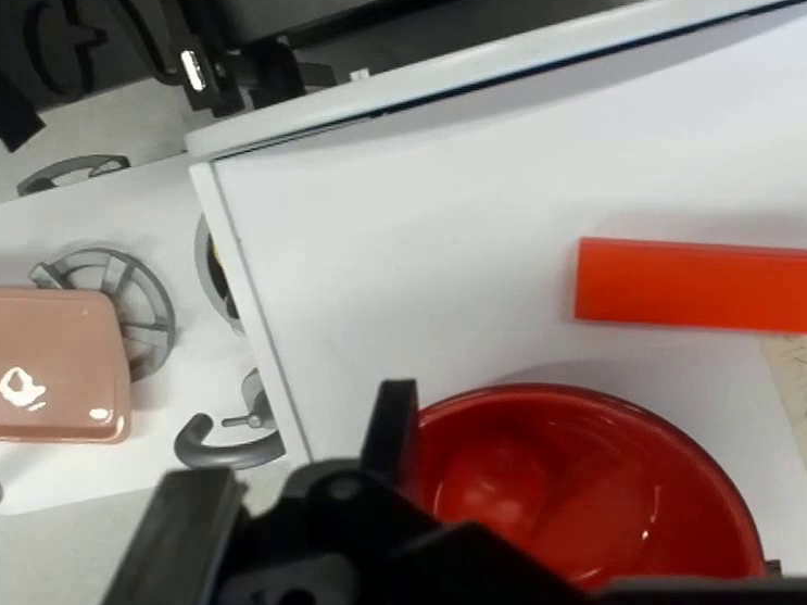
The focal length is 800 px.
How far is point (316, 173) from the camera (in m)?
0.305
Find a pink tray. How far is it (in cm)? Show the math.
Location: (9, 365)
Edges: (9, 287), (9, 441)
Size in the image = 441 - 287 = 154 px
Actual size: about 15.1 cm
Distance from the camera = focal length * actual size / size in the image = 800 * 15.1 / 154 = 78.4 cm
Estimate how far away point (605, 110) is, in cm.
28.8
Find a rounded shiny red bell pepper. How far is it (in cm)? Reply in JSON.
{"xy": [496, 479], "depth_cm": 29.8}
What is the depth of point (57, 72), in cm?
43.2
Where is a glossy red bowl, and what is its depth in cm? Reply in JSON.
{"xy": [671, 476], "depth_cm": 29.1}
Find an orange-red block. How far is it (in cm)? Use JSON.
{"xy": [706, 286], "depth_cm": 29.0}
